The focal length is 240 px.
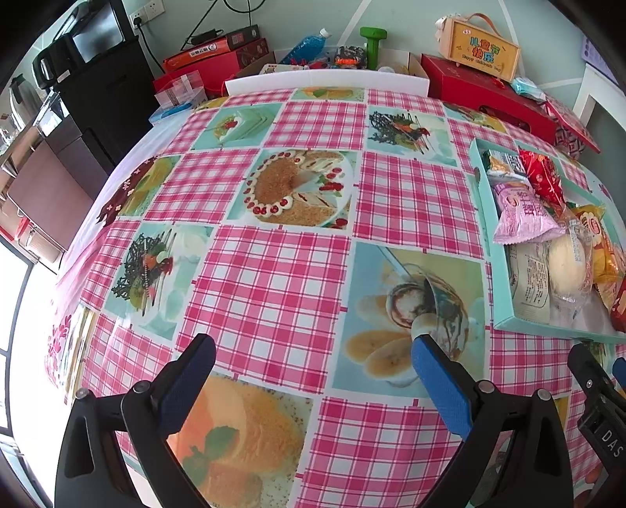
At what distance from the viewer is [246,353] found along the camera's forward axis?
6.32 inches

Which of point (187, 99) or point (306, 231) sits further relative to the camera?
point (187, 99)

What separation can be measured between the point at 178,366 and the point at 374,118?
348mm

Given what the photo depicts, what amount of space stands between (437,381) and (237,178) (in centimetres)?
25.8

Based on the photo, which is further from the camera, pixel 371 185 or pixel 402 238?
pixel 371 185

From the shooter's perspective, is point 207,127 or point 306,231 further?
point 207,127

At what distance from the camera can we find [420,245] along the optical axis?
0.186 metres

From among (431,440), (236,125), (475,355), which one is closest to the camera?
(431,440)

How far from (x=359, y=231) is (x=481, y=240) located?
11.9cm

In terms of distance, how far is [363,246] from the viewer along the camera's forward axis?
19.0 cm

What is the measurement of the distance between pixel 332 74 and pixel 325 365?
0.457 metres

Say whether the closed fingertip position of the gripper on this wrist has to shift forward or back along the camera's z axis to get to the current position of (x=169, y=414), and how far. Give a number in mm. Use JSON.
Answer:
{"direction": "back", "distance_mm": 71}

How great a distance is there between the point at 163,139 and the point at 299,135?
0.270 meters

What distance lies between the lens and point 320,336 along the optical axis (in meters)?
0.162

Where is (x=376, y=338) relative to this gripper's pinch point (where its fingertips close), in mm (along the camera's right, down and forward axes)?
(44, 13, 26)

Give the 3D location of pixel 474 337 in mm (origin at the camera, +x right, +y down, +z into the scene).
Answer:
(123, 52, 146)

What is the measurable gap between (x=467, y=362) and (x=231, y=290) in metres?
0.191

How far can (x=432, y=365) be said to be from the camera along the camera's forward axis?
0.278 ft

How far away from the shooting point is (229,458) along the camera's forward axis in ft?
0.406

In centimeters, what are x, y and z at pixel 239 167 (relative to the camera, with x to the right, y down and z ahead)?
(-8.5, -11.9, 25.5)

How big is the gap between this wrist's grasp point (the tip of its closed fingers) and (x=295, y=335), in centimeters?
3.7

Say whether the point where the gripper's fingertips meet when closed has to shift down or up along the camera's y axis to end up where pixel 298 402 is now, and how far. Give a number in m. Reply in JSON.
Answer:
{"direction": "down", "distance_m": 0.054}

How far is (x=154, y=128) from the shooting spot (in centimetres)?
38.0

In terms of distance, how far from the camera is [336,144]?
25.7 cm

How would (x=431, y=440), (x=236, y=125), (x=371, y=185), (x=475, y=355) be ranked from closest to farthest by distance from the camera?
(x=431, y=440) → (x=475, y=355) → (x=371, y=185) → (x=236, y=125)

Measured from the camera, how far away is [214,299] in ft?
0.599

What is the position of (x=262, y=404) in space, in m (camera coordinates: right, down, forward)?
(-0.033, 0.092, 0.143)
